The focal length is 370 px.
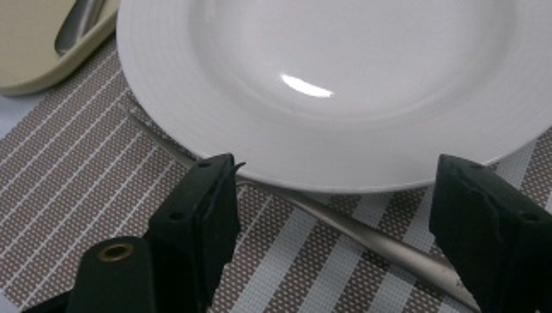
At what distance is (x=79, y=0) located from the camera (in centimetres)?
23.6

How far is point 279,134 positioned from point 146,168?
74 millimetres

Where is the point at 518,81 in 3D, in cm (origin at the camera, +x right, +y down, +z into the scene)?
(9.6, -3.0, 14.0)

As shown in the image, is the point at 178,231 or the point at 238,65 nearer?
the point at 178,231

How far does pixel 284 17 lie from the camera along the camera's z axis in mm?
206

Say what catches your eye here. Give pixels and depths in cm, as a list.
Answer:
- striped placemat (53,190): 18.2 cm
- slim metal utensil handle (388,245): 14.3 cm
- white plate (354,70): 18.4 cm

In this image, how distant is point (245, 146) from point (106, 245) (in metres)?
0.07

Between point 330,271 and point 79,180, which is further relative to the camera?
point 79,180

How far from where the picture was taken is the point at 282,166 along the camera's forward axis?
132mm

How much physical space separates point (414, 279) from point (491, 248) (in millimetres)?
73

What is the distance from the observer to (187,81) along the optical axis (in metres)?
0.16

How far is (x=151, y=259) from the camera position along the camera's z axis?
2.63 inches

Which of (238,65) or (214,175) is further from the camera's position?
(238,65)

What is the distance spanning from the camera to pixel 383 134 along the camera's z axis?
0.461 feet

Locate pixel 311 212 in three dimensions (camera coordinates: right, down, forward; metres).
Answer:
(0.015, 0.024, 0.156)

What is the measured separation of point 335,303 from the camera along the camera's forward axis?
13.9cm

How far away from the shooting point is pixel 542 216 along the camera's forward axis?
67mm

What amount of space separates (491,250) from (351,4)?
0.17m
